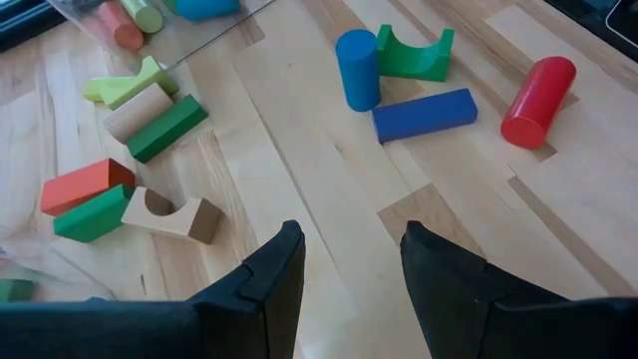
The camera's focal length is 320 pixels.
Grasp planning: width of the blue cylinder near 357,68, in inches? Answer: 1.1 inches.
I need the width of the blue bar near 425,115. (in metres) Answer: 0.028 metres.
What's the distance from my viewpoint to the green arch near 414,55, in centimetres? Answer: 27.6 centimetres.
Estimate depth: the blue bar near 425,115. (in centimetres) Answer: 24.3 centimetres.
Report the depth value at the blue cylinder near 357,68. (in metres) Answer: 0.228 metres.
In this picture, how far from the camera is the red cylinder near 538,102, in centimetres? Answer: 21.6 centimetres.
